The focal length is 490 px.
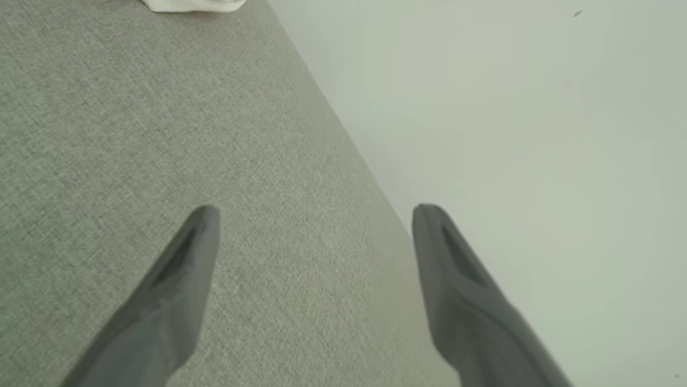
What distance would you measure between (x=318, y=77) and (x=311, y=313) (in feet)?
1.35

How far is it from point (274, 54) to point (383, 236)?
0.17 m

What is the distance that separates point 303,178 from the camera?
1.045ft

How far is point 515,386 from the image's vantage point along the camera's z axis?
0.07 meters

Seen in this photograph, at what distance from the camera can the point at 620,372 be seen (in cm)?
75.8

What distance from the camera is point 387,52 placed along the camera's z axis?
59.1cm

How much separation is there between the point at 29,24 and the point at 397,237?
1.087ft

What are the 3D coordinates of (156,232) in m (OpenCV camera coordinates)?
(-0.077, 0.016, 0.193)

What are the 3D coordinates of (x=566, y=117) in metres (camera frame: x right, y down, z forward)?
(0.270, -0.092, 0.601)

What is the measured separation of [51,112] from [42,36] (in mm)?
34

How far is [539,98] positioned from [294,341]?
47.8cm

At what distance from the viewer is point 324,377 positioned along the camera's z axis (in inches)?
9.84

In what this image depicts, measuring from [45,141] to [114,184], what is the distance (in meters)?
0.03

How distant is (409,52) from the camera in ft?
1.93

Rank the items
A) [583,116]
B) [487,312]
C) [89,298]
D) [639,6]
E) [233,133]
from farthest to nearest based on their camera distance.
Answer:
[583,116]
[639,6]
[233,133]
[89,298]
[487,312]

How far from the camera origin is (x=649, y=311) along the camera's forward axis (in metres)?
0.71

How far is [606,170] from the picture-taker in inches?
24.56

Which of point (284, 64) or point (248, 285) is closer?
point (248, 285)

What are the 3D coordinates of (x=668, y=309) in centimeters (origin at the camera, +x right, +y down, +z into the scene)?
(46.3, 16.6, 70.0)

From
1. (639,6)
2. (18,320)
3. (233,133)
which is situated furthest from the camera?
(639,6)

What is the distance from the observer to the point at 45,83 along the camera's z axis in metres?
0.17

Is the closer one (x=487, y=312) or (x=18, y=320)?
(x=487, y=312)
